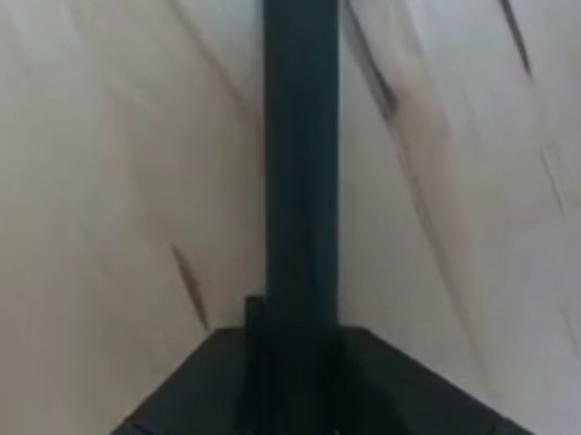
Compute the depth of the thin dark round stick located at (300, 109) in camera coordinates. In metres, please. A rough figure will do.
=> 0.09
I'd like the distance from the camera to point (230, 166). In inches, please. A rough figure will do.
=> 4
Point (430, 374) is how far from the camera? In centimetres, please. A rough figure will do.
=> 9
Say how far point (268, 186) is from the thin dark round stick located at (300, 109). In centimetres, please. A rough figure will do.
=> 1
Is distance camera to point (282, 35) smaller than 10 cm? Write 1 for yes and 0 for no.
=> 1
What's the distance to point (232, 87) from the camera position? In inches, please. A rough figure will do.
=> 4
